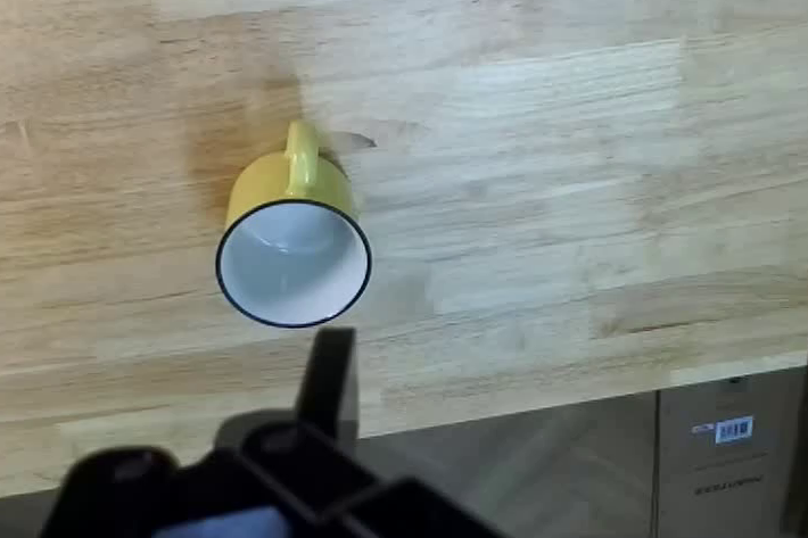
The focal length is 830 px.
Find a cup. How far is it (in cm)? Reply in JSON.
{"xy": [294, 261], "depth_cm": 58.4}
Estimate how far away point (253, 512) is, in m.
0.11
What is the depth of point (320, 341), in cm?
14.6
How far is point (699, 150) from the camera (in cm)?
62.2
